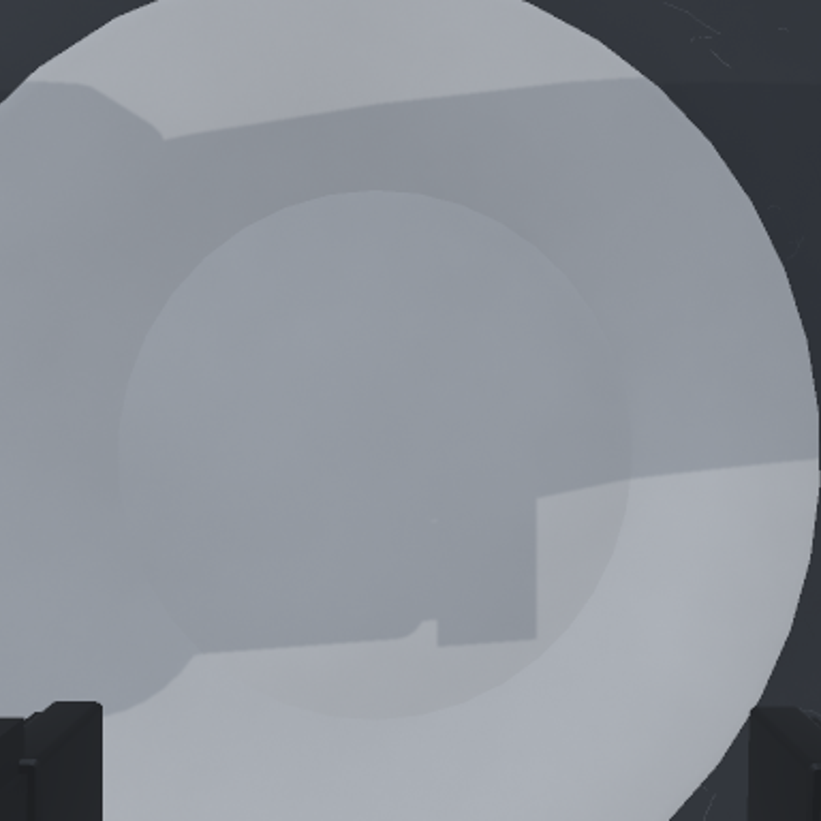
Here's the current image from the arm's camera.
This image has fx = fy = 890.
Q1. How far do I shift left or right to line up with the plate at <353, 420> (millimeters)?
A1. Should be 20 millimeters to the left.

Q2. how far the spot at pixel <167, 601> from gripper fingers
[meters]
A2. 0.120 meters.

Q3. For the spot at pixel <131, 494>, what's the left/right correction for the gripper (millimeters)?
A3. 74 millimeters to the left, more or less.

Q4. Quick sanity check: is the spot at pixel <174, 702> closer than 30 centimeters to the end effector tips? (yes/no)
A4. yes

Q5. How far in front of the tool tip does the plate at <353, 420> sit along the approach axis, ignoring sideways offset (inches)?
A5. Estimated 4.6 inches.

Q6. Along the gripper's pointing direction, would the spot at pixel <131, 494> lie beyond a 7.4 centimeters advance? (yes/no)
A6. yes

